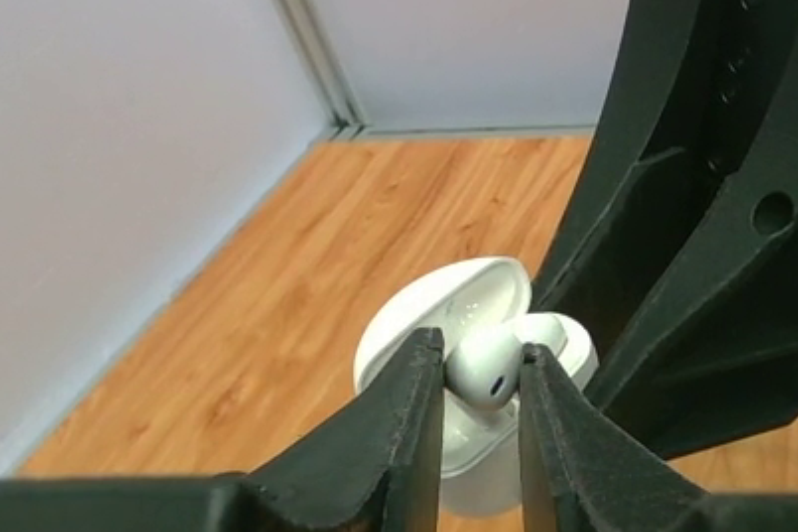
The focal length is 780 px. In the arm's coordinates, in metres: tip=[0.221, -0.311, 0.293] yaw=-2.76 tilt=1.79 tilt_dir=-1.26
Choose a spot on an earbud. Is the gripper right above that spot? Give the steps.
Earbud: pixel (483, 368)
Spot straight below the gripper: (480, 353)
Error right in the image ≈ 0.001 m
Error up in the image ≈ -0.007 m
Image right, in the arm's axes = (cos(yaw), sin(yaw)) = (cos(-2.76), sin(-2.76)) = (-0.928, -0.372)
Image up, in the arm's axes = (-sin(yaw), cos(yaw)) = (0.372, -0.928)
Move = error right × image right + error up × image up = 0.001 × (-0.928, -0.372) + (-0.007) × (0.372, -0.928) = (-0.004, 0.006) m
Target = tip + move = (0.221, -0.311) + (-0.004, 0.006) = (0.217, -0.305) m
Length of the move = √((-0.004)² + 0.006²) = 0.007 m
Lined up (within 0.02 m)? 0.007 < 0.02, so yes
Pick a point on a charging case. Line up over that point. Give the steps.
Charging case: pixel (465, 294)
Spot straight below the gripper: (480, 353)
Error right in the image ≈ -0.003 m
Error up in the image ≈ 0.019 m
Image right, in the arm's axes = (cos(yaw), sin(yaw)) = (cos(-2.76), sin(-2.76)) = (-0.928, -0.372)
Image up, in the arm's axes = (-sin(yaw), cos(yaw)) = (0.372, -0.928)
Move = error right × image right + error up × image up = -0.003 × (-0.928, -0.372) + 0.019 × (0.372, -0.928) = (0.010, -0.017) m
Target = tip + move = (0.221, -0.311) + (0.010, -0.017) = (0.231, -0.328) m
Length of the move = √(0.010² + (-0.017)²) = 0.01972 m
Already lined up (within 0.02 m)? 0.01972 < 0.02, so yes
